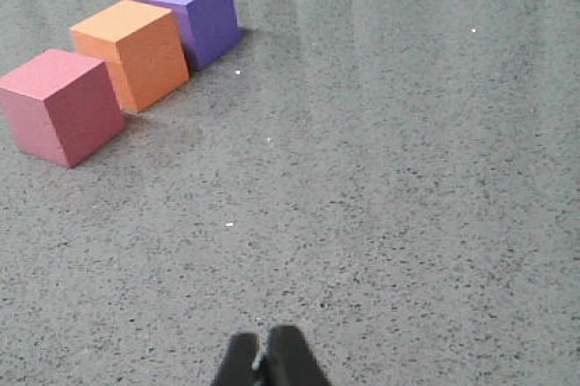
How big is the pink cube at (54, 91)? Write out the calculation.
Actual size ≈ 8.6 cm
Edges: (36, 55), (87, 156)
Size in the image = √((87 - 36)² + (156 - 55)²) = 113 px
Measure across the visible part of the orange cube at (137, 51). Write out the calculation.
Actual size ≈ 8.3 cm
Edges: (109, 8), (165, 94)
Size in the image = √((165 - 109)² + (94 - 8)²) = 103 px
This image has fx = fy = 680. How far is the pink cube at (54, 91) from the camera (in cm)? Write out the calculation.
Depth = focal length × actual size / size in the image = 680 × 8.6 / 113 = 51.8 cm
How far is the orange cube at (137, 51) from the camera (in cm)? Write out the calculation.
Depth = focal length × actual size / size in the image = 680 × 8.3 / 103 = 54.8 cm
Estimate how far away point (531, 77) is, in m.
0.50
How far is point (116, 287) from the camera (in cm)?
39.3
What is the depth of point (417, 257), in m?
0.38
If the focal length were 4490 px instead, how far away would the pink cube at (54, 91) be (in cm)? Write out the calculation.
Depth = focal length × actual size / size in the image = 4490 × 8.6 / 113 = 341.7 cm
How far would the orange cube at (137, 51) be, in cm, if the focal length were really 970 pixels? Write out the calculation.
Depth = focal length × actual size / size in the image = 970 × 8.3 / 103 = 78.2 cm
